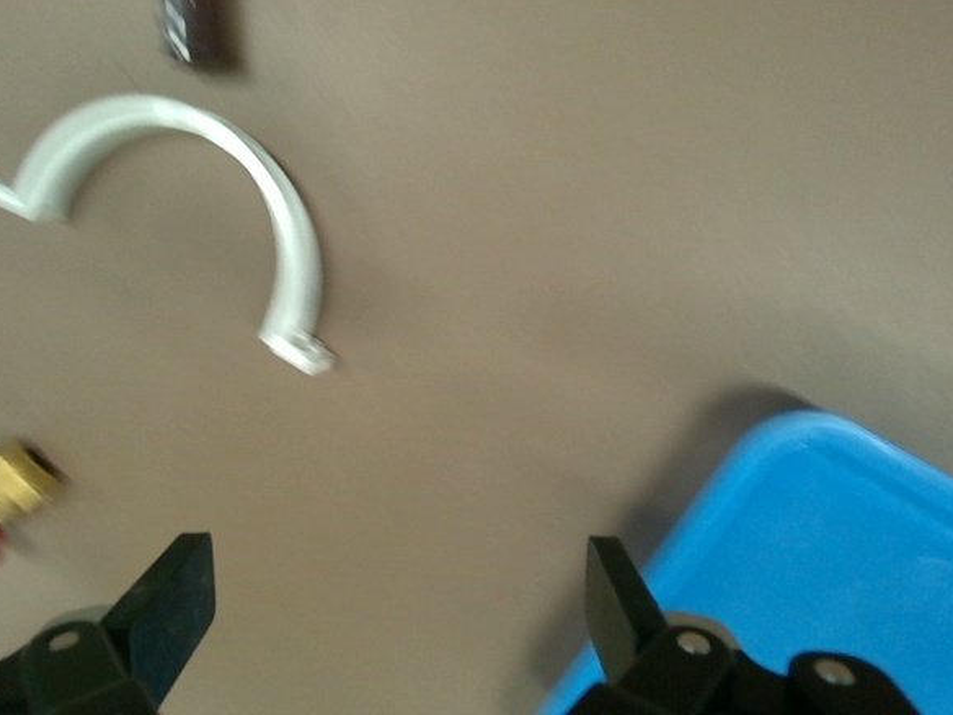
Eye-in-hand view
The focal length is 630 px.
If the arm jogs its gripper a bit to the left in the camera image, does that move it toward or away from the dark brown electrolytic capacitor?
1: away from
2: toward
2
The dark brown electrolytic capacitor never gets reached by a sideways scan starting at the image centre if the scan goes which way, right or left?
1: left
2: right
2
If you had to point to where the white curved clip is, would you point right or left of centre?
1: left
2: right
1
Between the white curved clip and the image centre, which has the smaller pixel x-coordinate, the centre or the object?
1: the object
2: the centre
1
